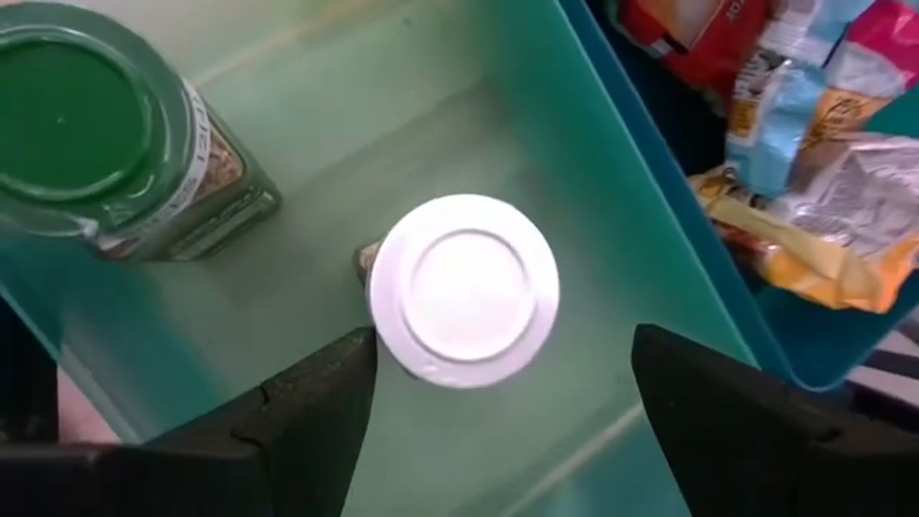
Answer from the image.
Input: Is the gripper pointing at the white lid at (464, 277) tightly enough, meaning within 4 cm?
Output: yes
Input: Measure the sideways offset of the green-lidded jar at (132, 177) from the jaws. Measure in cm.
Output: Close to 7.5 cm left.
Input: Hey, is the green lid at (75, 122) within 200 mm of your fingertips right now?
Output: yes
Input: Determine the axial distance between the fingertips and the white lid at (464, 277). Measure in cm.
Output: About 0.5 cm.
